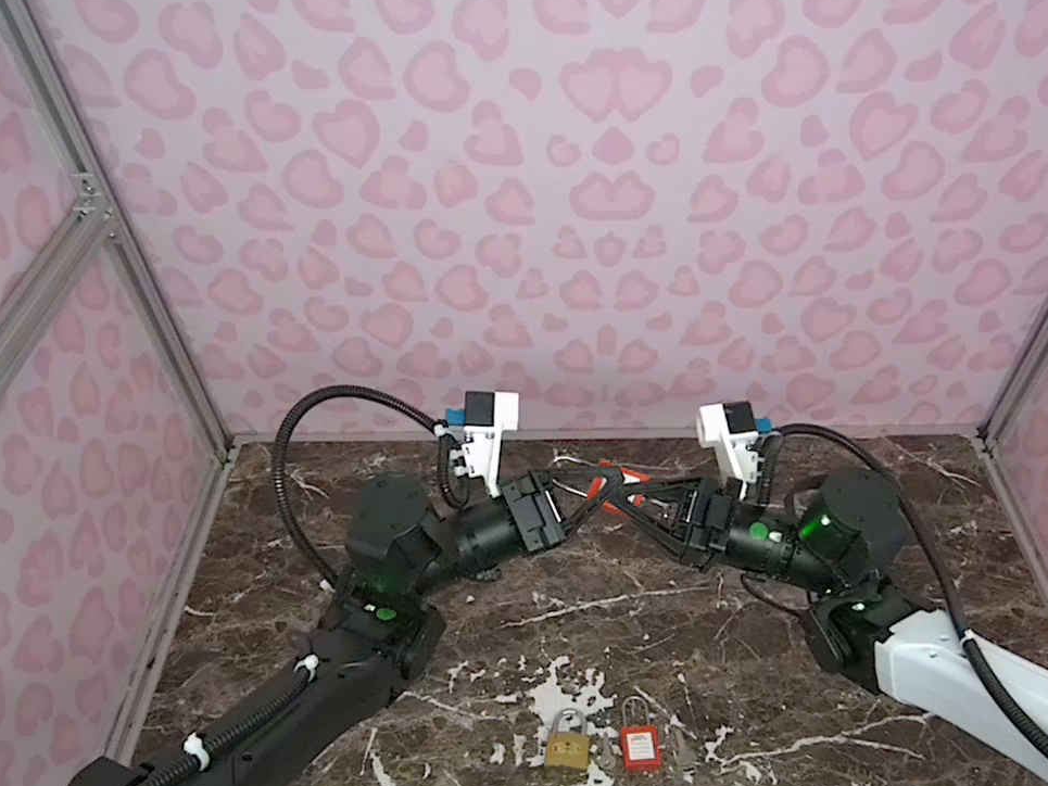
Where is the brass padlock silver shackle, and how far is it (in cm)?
(567, 749), 90.2 cm
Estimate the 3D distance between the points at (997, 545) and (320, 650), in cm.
92.0
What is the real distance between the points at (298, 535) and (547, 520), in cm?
19.2
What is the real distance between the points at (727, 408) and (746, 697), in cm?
40.6
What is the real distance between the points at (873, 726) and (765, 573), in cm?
37.2
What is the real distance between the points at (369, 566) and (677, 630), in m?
0.523
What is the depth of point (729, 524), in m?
0.645
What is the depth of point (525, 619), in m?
1.028
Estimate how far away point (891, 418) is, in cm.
126.2
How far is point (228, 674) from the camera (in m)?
0.982
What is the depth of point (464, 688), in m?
0.967
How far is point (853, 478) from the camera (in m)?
0.617
